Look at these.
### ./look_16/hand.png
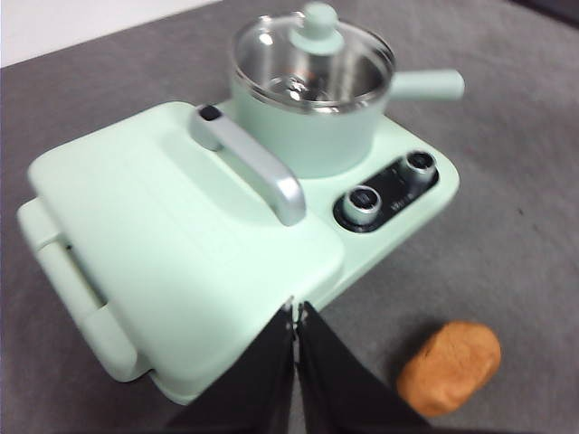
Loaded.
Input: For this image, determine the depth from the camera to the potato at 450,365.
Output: 32 centimeters.
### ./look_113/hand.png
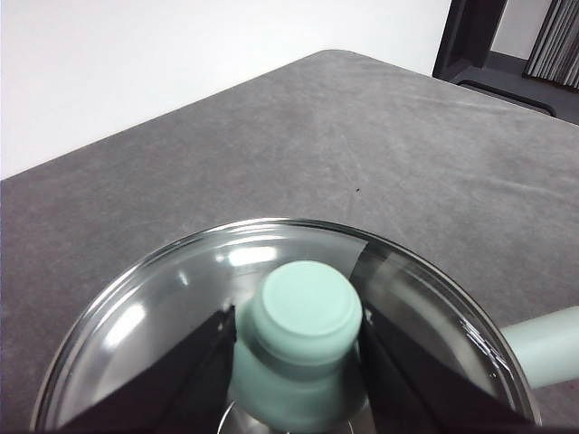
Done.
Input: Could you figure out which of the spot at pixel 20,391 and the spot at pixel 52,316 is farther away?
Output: The spot at pixel 52,316.
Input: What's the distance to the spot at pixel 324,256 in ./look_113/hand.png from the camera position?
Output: 19 centimeters.
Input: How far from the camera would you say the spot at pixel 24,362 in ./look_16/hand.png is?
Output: 34 centimeters.
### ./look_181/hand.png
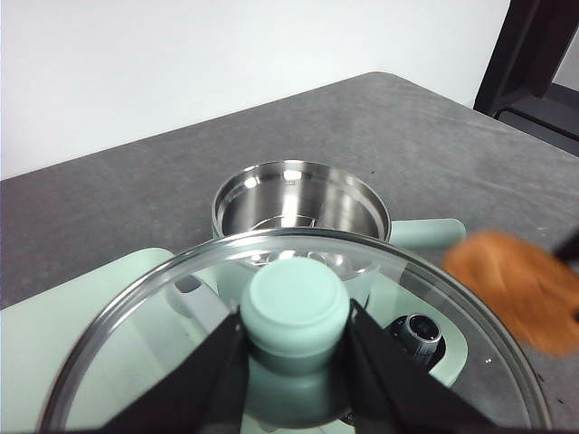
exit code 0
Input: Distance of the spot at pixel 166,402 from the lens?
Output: 7 centimeters.
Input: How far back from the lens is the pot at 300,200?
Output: 43 centimeters.
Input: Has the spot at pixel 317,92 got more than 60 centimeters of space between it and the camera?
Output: Yes.
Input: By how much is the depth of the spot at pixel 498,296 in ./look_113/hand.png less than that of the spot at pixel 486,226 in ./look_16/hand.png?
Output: 10 centimeters.
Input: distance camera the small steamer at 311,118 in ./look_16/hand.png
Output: 35 centimeters.
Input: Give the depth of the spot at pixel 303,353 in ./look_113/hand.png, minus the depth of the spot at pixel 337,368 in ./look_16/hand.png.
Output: 2 centimeters.
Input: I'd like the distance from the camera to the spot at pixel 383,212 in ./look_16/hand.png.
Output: 38 centimeters.
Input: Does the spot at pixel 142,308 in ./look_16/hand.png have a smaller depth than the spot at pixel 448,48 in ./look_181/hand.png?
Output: Yes.
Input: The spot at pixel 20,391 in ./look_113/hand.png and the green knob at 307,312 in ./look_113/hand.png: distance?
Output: 26 centimeters.
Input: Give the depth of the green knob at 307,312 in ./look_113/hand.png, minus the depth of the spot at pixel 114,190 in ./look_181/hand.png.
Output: -46 centimeters.
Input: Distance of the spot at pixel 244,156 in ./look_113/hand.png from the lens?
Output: 50 centimeters.
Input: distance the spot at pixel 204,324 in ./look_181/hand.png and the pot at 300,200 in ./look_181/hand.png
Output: 27 centimeters.
